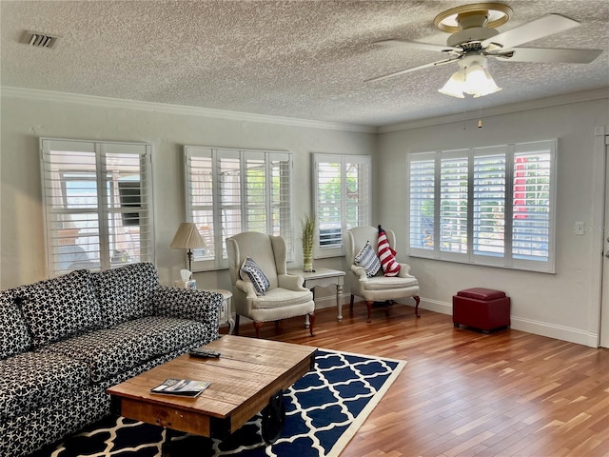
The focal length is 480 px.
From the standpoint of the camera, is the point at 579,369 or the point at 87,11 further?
the point at 579,369

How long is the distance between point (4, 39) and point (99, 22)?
2.35ft

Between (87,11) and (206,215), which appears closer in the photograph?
(87,11)

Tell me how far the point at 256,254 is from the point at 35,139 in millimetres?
2405

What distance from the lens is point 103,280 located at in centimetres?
389

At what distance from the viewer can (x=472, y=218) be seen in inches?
221

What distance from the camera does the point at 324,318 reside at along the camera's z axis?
5.83m

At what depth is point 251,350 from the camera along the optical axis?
10.8 ft

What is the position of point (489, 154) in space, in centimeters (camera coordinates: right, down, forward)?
(209, -83, 539)

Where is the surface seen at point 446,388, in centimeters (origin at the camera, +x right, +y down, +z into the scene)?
(109, 123, 366)

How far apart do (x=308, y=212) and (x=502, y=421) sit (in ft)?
11.8

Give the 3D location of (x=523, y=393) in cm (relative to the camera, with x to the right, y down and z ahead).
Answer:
(163, 123, 355)

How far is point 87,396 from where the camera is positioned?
300 cm

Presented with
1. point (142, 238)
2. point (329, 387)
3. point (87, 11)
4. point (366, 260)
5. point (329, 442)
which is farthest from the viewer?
point (366, 260)

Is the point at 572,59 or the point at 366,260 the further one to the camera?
the point at 366,260

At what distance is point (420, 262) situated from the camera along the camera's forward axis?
6316 millimetres

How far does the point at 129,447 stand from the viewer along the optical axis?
286 centimetres

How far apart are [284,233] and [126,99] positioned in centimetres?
235

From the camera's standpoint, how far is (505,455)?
2.72m

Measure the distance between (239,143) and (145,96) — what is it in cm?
127

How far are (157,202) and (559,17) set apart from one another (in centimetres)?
394

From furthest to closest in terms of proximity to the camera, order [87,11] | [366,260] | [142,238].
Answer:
[366,260]
[142,238]
[87,11]

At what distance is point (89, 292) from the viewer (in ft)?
12.2
